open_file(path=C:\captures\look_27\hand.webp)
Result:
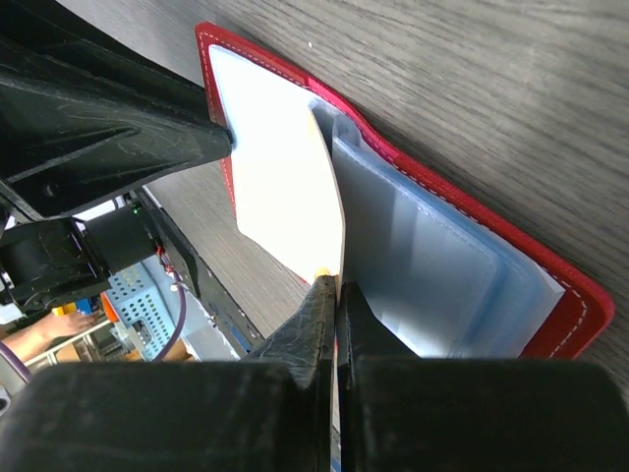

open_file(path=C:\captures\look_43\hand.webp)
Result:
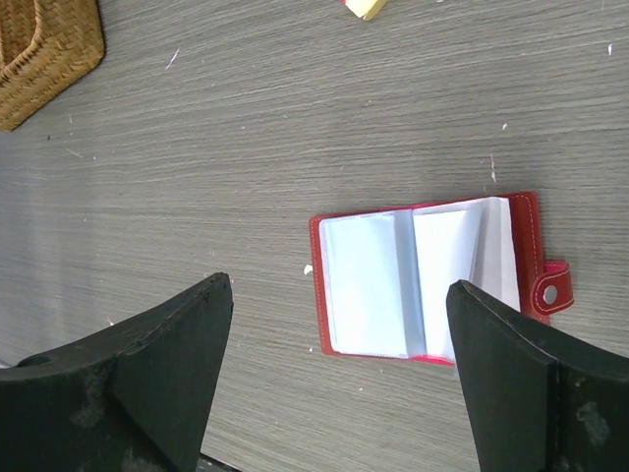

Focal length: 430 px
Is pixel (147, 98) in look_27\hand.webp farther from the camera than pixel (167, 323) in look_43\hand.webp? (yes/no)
yes
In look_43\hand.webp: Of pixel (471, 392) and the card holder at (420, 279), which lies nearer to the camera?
pixel (471, 392)
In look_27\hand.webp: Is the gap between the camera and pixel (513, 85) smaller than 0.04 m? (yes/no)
no
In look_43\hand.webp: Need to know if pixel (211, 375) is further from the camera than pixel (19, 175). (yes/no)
no
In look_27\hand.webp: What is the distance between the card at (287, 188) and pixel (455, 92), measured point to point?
approximately 0.088 m
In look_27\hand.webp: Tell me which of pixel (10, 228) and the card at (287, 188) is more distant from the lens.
pixel (10, 228)
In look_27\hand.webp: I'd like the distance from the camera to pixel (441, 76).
approximately 0.090 m
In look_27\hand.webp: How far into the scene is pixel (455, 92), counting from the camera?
approximately 0.089 m
